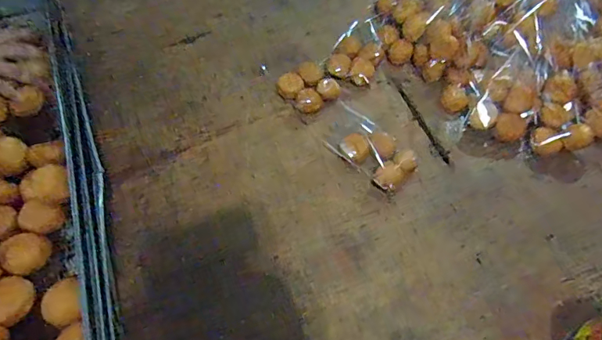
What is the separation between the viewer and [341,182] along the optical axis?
723 millimetres

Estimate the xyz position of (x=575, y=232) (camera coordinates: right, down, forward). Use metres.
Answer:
(0.428, 0.097, 0.670)

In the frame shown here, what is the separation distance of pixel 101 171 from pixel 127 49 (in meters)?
0.356

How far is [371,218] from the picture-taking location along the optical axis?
0.696 metres

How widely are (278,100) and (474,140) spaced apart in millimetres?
360

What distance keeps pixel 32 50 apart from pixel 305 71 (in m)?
0.448

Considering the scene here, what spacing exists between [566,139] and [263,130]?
0.528 meters

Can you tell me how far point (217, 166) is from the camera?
0.754 m

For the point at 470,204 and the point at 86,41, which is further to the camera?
the point at 86,41

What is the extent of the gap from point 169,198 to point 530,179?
0.595 m

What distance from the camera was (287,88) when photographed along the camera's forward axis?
816 millimetres

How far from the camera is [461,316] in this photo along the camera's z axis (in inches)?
24.36

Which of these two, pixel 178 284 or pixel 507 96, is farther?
pixel 507 96

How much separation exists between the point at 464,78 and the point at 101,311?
686 millimetres

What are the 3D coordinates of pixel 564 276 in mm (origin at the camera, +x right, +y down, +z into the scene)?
(388, 156, 636)

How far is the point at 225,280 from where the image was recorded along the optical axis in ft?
2.120

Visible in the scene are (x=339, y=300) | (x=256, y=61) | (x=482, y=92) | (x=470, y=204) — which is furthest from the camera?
(x=256, y=61)

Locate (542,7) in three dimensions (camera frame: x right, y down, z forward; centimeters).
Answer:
(44.4, -29.8, 78.5)

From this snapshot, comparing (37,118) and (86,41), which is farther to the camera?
(86,41)

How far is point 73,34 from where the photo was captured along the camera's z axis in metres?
0.892

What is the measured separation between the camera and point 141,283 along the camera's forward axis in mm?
619

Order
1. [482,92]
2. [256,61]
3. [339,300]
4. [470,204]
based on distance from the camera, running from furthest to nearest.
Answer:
[256,61], [482,92], [470,204], [339,300]

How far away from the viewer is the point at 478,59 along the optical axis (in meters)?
0.796
